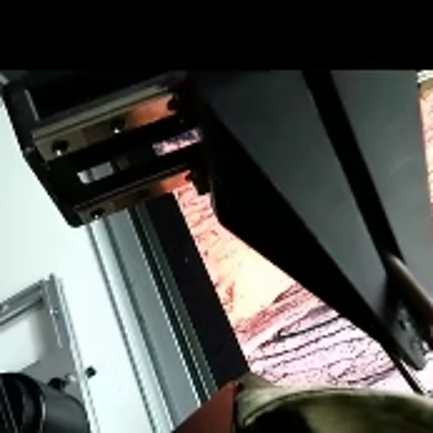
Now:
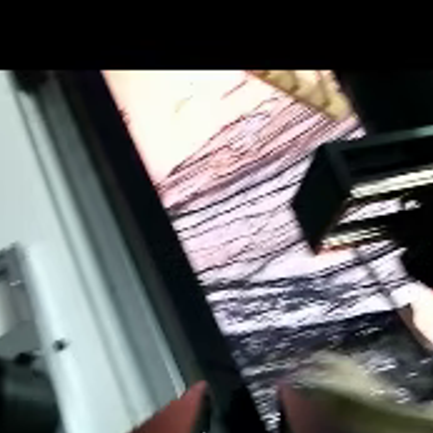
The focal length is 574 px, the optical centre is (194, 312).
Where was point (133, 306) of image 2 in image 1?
[161, 337]
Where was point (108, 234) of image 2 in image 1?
[139, 269]
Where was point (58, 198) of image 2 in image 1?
[93, 235]
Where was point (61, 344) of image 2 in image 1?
[91, 370]
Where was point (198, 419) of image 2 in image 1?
on the gripper
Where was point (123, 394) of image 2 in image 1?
[150, 419]
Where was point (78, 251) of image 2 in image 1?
[110, 284]
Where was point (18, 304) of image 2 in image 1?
[52, 332]
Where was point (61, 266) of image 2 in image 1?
[93, 298]
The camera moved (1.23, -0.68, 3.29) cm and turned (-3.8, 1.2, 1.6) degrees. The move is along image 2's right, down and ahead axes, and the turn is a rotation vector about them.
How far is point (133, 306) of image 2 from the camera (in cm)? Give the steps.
Same point in image 1: (161, 337)
Lens distortion: small
Without the rotation = (161, 337) rotated by (3.8, -1.2, -1.6) degrees = (149, 300)
Parallax in x = 149 - 133 = 16 px
Pixels from centre = 149 - 194 = -45 px
Depth = (focal length × move right - pixels from centre × move ahead) / parallax = (574 × 1.23 - (-45) × 3.29) / 16 = (706.02 - (-148.05)) / 16 = 854.07 / 16 = 53.4 cm
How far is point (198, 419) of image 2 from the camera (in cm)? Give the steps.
Same point in image 1: it moves with the camera, so can't triangulate
Estimated depth ≈ 14.0 cm
